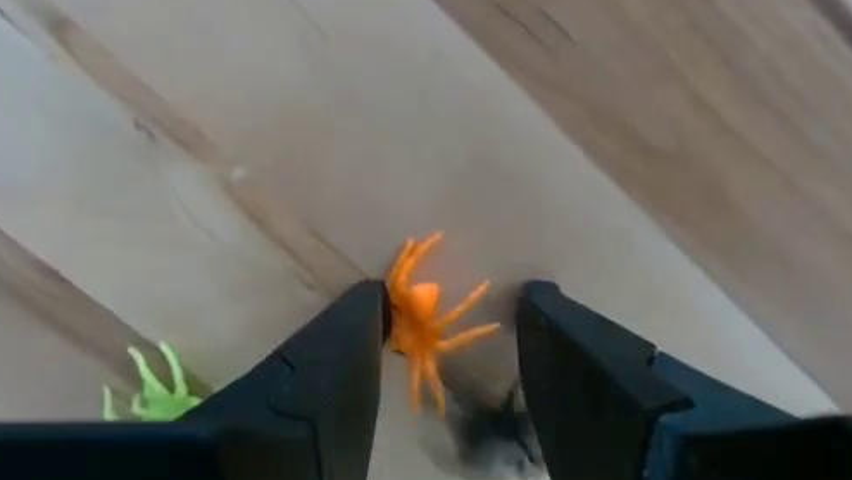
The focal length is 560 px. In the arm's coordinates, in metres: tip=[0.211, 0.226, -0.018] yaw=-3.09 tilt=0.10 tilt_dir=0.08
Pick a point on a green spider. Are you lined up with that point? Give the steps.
Green spider: pixel (157, 404)
Spot straight below the gripper: (454, 302)
Offset right in the picture ≈ -0.059 m
Offset up in the picture ≈ -0.021 m
Picture right, in the arm's axes = (cos(yaw), sin(yaw)) = (cos(-3.09), sin(-3.09)) = (-0.999, -0.052)
Picture up, in the arm's axes = (-sin(yaw), cos(yaw)) = (0.052, -0.999)
Move = offset right × picture right + offset up × picture up = -0.059 × (-0.999, -0.052) + (-0.021) × (0.052, -0.999) = (0.058, 0.024) m
Target = tip + move = (0.211, 0.226) + (0.058, 0.024) = (0.269, 0.250) m
Length of the move = √(0.058² + 0.024²) = 0.063 m
Lined up (within 0.02 m)? 0.063 ≥ 0.02, so no
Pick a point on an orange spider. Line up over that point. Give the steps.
Orange spider: pixel (418, 339)
Spot straight below the gripper: (454, 302)
Offset right in the picture ≈ -0.007 m
Offset up in the picture ≈ -0.005 m
Picture right, in the arm's axes = (cos(yaw), sin(yaw)) = (cos(-3.09), sin(-3.09)) = (-0.999, -0.052)
Picture up, in the arm's axes = (-sin(yaw), cos(yaw)) = (0.052, -0.999)
Move = offset right × picture right + offset up × picture up = -0.007 × (-0.999, -0.052) + (-0.005) × (0.052, -0.999) = (0.007, 0.005) m
Target = tip + move = (0.211, 0.226) + (0.007, 0.005) = (0.218, 0.231) m
Length of the move = √(0.007² + 0.005²) = 0.009 m
Lined up before the move (within 0.02 m)? 0.009 < 0.02, so yes
